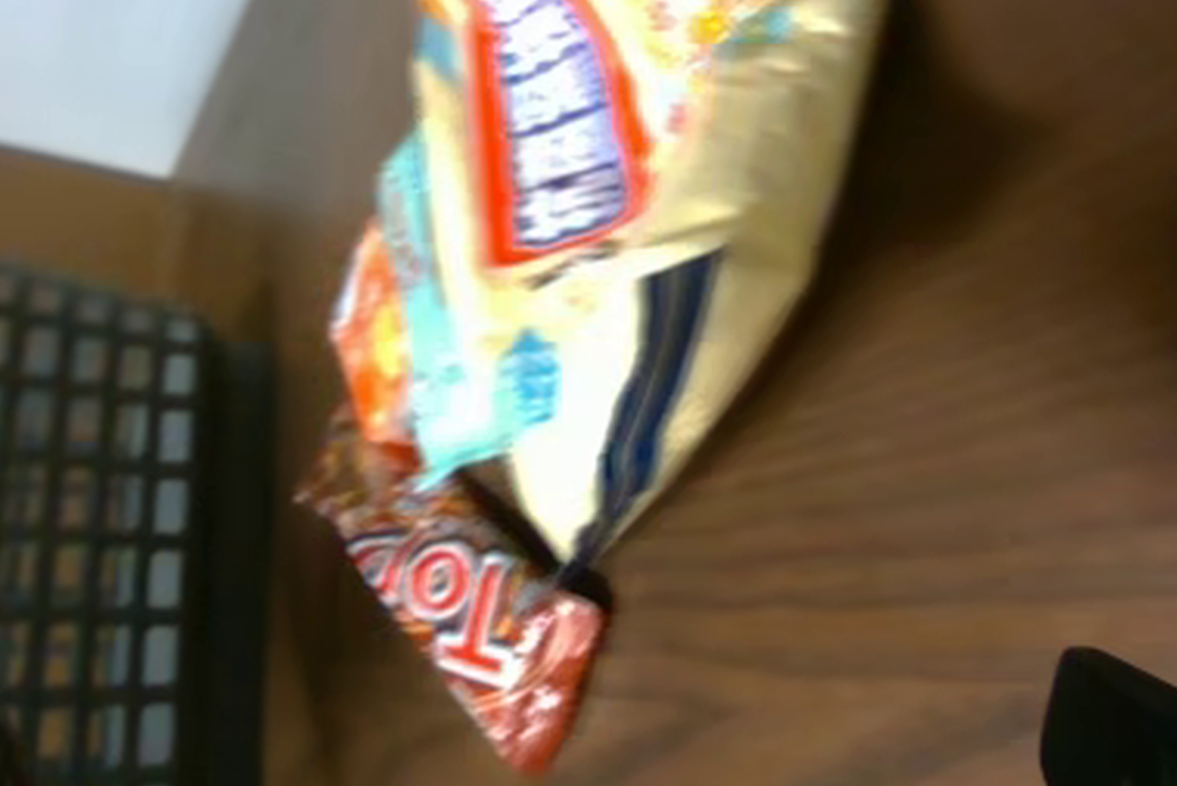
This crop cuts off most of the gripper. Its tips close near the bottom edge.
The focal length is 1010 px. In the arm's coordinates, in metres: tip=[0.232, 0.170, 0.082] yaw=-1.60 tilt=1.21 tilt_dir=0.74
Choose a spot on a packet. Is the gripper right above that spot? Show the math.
Packet: at (501, 632)
Going straight down, the gripper lands at: (1135, 756)
Gap right in the image ≈ -0.155 m
Gap up in the image ≈ 0.026 m
Image right, in the arm's axes = (cos(yaw), sin(yaw)) = (cos(-1.60), sin(-1.60)) = (-0.029, -1.000)
Image up, in the arm's axes = (-sin(yaw), cos(yaw)) = (1.000, -0.029)
Move = gap right × image right + gap up × image up = -0.155 × (-0.029, -1.000) + 0.026 × (1.000, -0.029) = (0.030, 0.154) m
New position = tip + move = (0.232, 0.170) + (0.030, 0.154) = (0.262, 0.324) m
Distance to move = √(0.030² + 0.154²) = 0.157 m
Lined up (within 0.02 m)? 0.157 ≥ 0.02, so no
